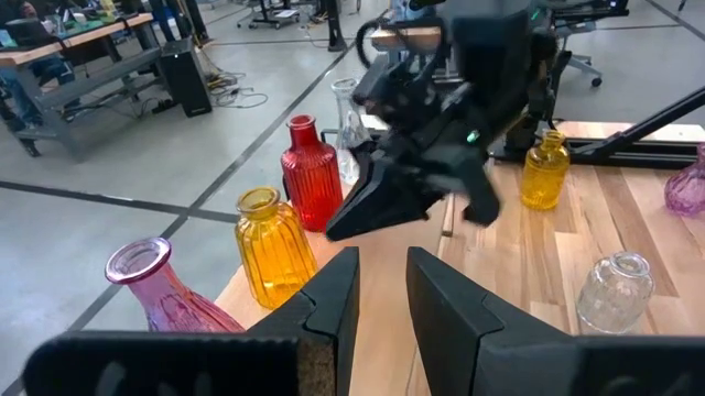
Question: How far are you from the small red ribbed vase located at x=310, y=161? Measure from the fingertips. Measure in centimetres.
Answer: 26.2 cm.

Question: Hey, is the amber-yellow vase located at x=272, y=242 within 36 cm of your fingertips right now? Return a boolean.
Answer: True

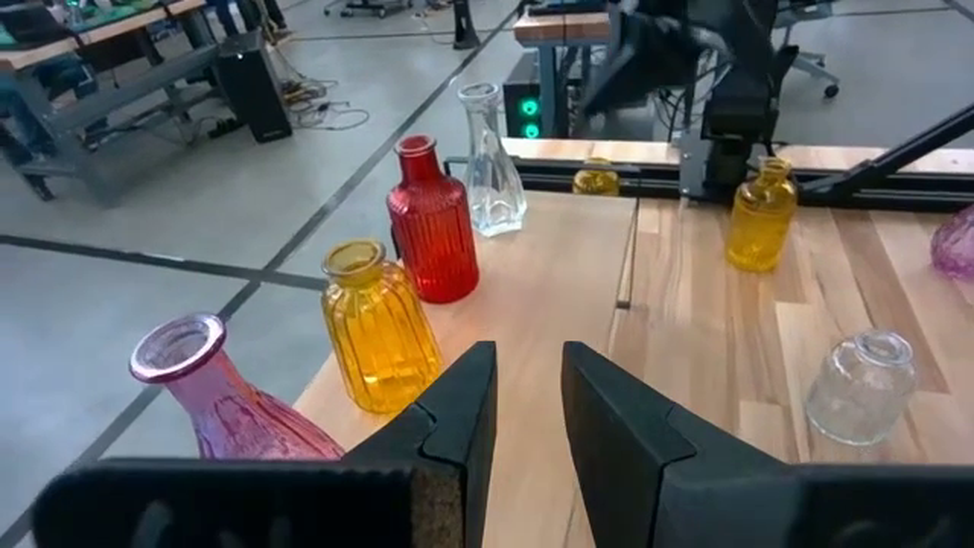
Question: How far are you from the amber-yellow vase located at x=387, y=350? Measure from the fingertips. Measure in centimetres.
Answer: 19.8 cm.

Question: Hey, is the red vase located at x=428, y=198 within 60 cm of your fingertips right now? Return a boolean.
Answer: True

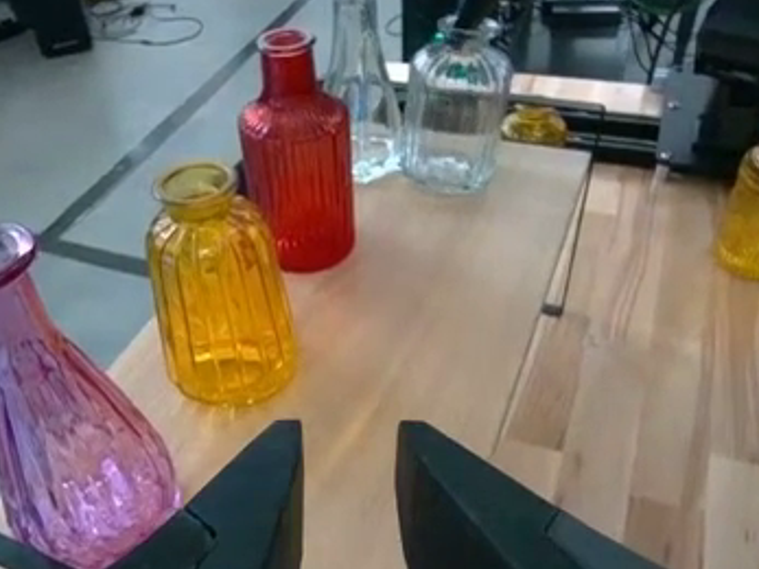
Question: How far are you from the amber-yellow vase located at x=213, y=265? Measure from the fingertips. Measure in centimetres.
Answer: 19.8 cm.

Question: Hey, is the pink vase located at x=86, y=480 within 40 cm of your fingertips right now? Return a boolean.
Answer: True

